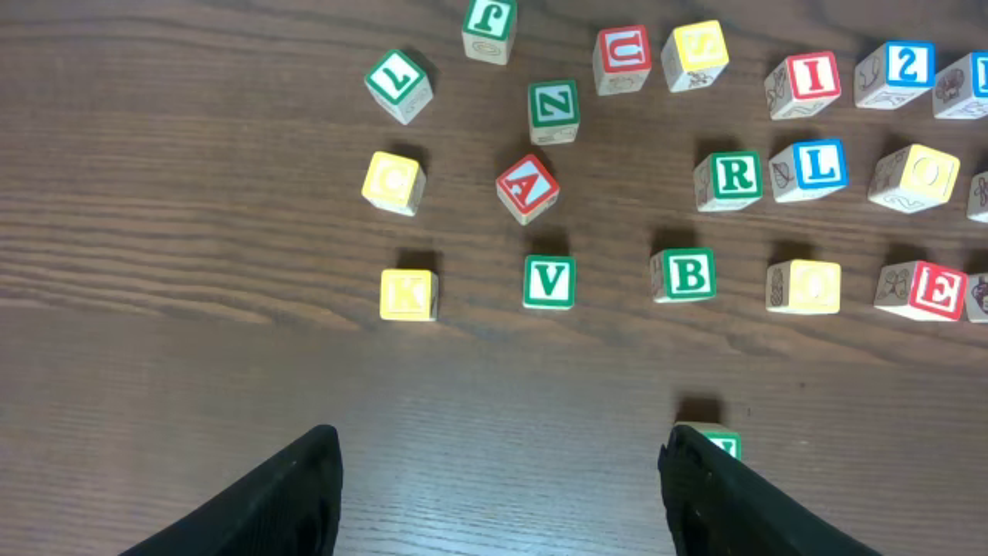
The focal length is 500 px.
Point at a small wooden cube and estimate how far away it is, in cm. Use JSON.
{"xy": [917, 170], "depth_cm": 30.0}
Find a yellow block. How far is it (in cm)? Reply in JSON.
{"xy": [701, 45], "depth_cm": 31.4}
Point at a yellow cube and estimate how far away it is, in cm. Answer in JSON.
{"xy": [409, 286], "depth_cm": 30.4}
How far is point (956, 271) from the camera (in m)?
0.294
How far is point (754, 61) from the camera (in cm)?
34.3
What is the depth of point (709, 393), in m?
0.320
